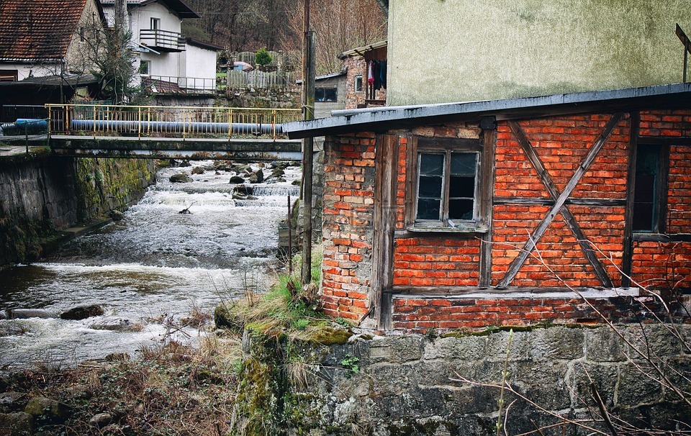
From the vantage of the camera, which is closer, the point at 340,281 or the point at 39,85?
the point at 340,281

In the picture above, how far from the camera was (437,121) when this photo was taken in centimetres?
729

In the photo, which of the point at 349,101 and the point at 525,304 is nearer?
the point at 525,304

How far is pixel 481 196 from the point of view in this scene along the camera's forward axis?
24.6 feet

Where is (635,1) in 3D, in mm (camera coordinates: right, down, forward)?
(3760, -2810, 8742)

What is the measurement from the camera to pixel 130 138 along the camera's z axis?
20.6m

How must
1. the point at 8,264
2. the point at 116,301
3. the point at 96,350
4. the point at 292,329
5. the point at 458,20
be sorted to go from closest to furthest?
the point at 292,329
the point at 458,20
the point at 96,350
the point at 116,301
the point at 8,264

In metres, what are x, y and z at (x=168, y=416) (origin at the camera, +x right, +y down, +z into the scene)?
(-2.31, 2.60, 8.83)

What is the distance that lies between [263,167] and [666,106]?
2815 cm

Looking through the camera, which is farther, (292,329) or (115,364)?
(115,364)

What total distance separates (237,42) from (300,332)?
170 ft

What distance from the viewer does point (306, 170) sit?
28.3 feet

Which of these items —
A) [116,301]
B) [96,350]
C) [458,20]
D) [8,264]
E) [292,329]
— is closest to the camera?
[292,329]

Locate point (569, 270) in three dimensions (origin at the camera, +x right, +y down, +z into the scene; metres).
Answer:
(2.52, 0.59, 7.58)

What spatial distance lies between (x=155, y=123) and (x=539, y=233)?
1616 cm

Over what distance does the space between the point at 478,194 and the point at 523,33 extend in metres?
2.75

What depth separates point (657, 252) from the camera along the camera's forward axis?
7.74 meters

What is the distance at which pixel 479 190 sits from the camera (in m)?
7.51

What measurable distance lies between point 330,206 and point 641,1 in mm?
4960

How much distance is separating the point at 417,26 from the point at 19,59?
25653 millimetres

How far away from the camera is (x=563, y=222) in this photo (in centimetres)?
755

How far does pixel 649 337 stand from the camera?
7.71 metres

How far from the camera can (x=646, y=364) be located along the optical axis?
7.65 m
